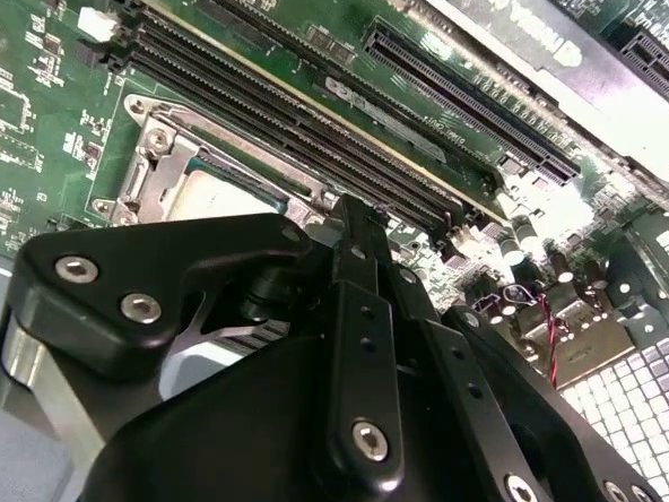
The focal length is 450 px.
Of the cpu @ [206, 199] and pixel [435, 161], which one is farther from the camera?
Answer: cpu @ [206, 199]
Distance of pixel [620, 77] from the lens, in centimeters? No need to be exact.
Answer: 8
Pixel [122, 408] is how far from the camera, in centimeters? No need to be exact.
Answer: 6
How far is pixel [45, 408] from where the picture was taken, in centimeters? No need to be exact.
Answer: 7
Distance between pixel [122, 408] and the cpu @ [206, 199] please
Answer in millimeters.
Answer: 124
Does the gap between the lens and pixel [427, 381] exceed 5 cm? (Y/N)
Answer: Y
